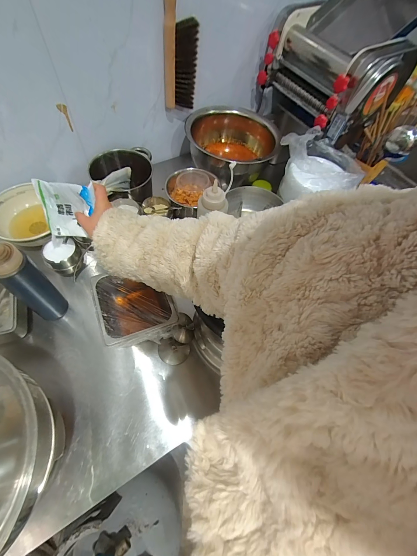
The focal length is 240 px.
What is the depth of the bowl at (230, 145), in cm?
80.1
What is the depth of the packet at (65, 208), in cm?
50.3
